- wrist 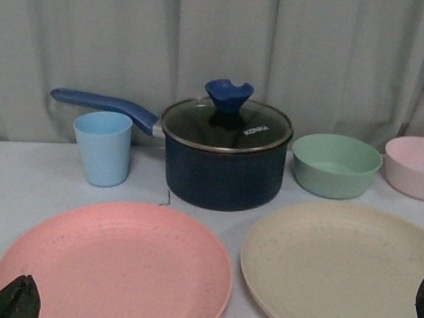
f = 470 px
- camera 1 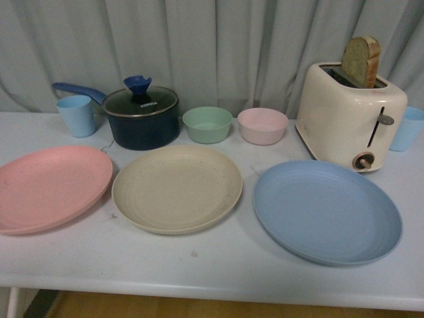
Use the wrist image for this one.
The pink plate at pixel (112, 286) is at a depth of 45cm.
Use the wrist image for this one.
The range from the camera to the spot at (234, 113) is 61cm.
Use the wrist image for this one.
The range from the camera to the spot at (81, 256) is 48cm.
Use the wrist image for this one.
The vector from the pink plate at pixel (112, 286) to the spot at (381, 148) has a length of 48cm.
